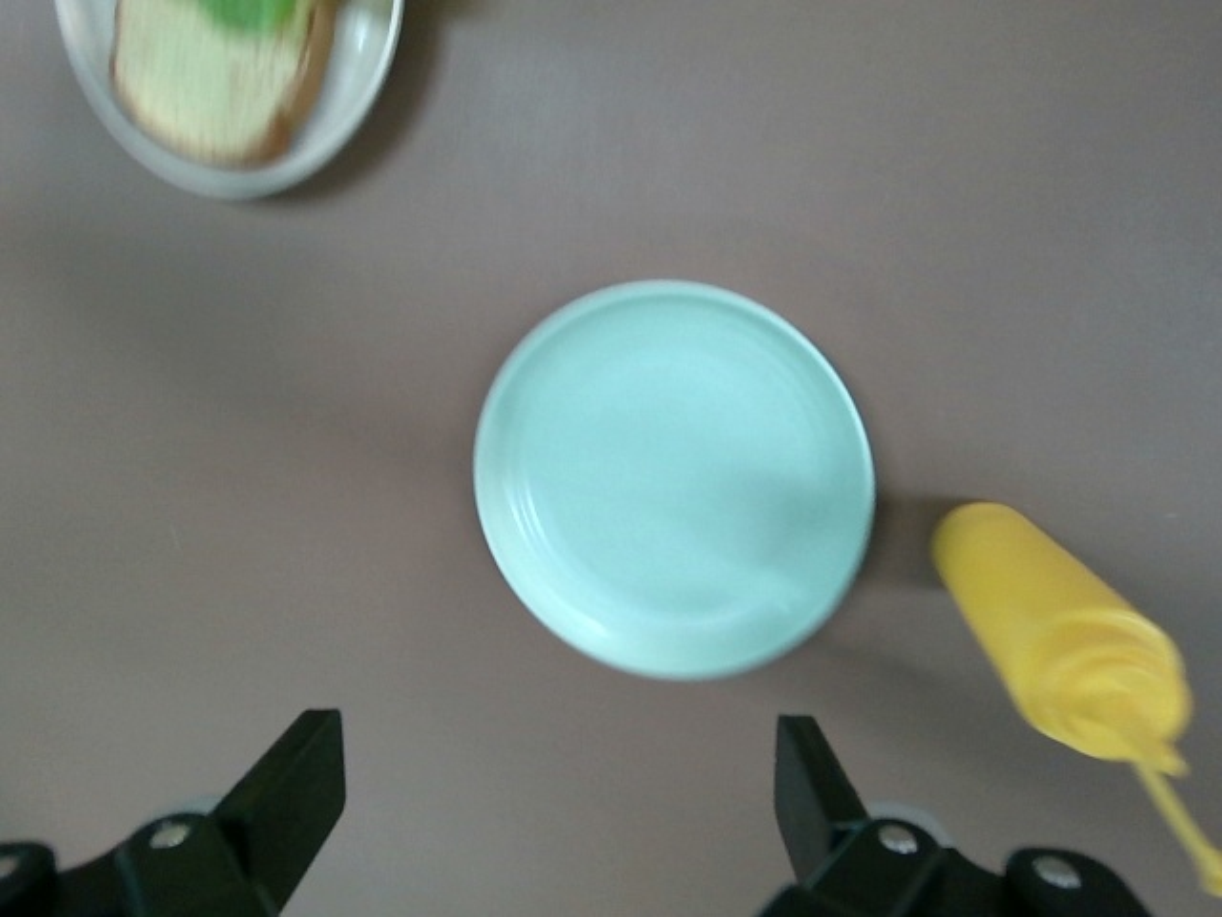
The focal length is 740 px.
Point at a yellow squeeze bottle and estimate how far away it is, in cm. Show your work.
Pixel: (1060, 625)
Endpoints: (1053, 739), (1157, 627)
Apparent span = √((1157 − 1053)² + (739 − 627)²) = 153 px
True span ≈ 4.7 cm
Distance = focal length × true span ÷ apparent span = 740 × 4.7 ÷ 153 = 22.7 cm
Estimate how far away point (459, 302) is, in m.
0.398
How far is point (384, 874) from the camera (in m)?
0.497
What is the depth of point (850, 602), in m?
0.383
